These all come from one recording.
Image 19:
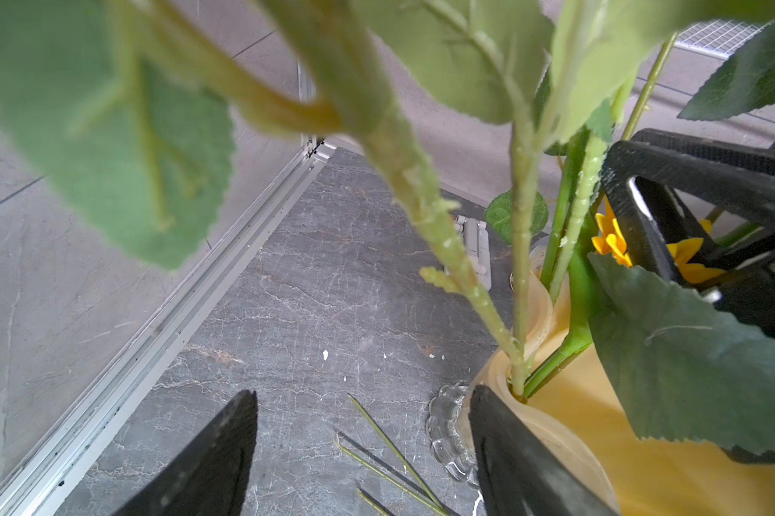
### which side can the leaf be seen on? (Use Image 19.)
right

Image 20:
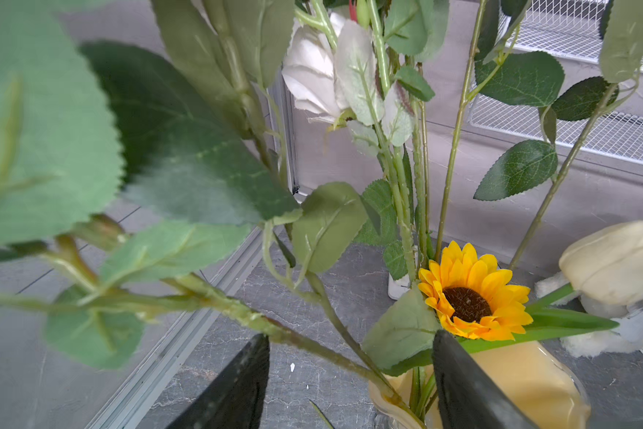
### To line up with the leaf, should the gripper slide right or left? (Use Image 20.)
right

